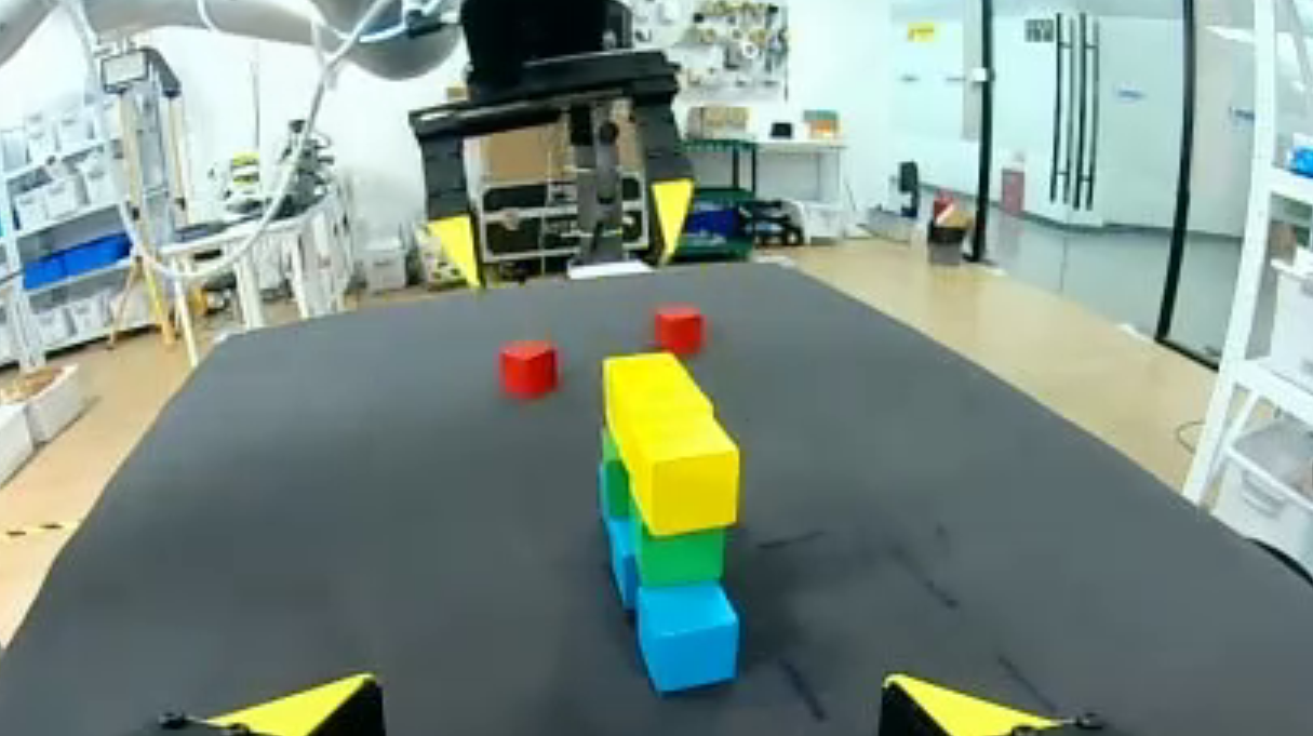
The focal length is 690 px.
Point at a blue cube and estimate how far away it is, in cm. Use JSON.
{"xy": [688, 630], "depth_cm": 23.0}
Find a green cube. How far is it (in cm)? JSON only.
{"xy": [669, 559], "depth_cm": 24.3}
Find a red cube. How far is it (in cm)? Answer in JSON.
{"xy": [682, 325], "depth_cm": 54.5}
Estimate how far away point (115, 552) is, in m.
0.307
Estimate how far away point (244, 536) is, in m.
0.327
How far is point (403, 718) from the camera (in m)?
0.226
